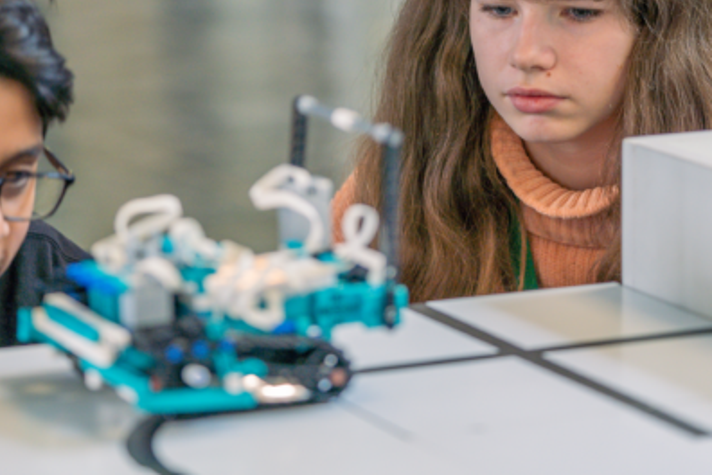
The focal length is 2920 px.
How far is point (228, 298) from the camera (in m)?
1.547
